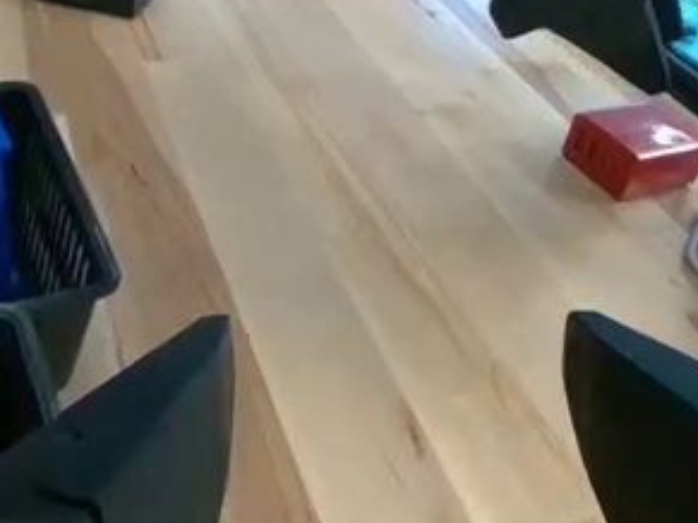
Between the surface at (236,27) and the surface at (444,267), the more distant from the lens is the surface at (236,27).
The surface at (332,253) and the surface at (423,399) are 7.5 cm apart.
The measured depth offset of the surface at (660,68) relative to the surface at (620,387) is 26.9 cm.
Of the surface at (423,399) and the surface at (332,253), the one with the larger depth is the surface at (332,253).
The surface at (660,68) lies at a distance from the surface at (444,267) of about 14.8 cm.
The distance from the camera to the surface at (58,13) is 42.1 cm.
